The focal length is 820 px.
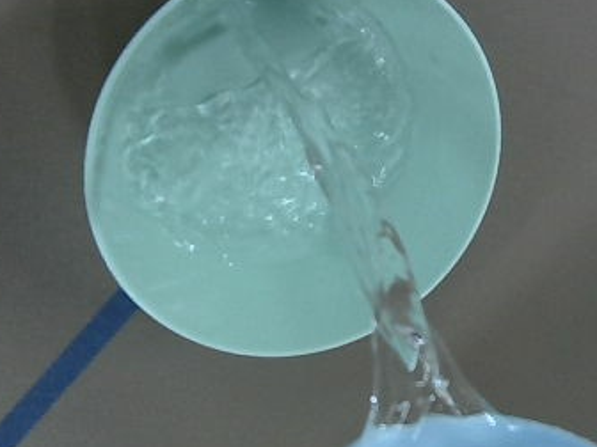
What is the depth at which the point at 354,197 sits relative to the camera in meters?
0.28

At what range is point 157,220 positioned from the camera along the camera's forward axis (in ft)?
0.86

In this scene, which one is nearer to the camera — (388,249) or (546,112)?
(388,249)

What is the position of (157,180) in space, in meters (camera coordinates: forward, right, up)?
(0.262, -0.043, 0.013)

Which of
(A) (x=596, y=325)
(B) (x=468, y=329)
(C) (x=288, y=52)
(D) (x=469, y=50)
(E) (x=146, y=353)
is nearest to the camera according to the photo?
(D) (x=469, y=50)

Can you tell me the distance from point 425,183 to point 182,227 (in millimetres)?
81

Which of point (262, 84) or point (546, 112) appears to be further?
point (546, 112)

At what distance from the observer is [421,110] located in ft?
0.88

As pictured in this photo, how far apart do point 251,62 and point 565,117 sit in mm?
126

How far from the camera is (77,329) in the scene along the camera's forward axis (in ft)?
0.92

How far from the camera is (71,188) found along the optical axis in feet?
0.86

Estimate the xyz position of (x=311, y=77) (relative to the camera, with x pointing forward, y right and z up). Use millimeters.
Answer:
(264, 4, 47)

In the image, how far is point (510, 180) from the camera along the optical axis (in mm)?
308

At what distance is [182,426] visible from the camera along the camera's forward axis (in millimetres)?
308

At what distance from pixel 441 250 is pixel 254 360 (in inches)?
3.39

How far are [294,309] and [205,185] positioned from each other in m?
0.05

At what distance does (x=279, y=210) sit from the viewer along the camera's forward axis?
28.0 centimetres

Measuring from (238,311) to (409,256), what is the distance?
58 mm

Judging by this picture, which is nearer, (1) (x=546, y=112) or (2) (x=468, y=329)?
(1) (x=546, y=112)

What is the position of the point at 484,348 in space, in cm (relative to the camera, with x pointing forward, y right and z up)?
(33.8, 7.8, -5.3)

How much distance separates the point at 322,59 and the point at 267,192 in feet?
0.16

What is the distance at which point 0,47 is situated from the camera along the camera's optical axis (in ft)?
0.79

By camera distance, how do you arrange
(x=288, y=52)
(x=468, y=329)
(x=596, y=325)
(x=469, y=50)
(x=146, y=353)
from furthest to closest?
(x=596, y=325)
(x=468, y=329)
(x=146, y=353)
(x=288, y=52)
(x=469, y=50)
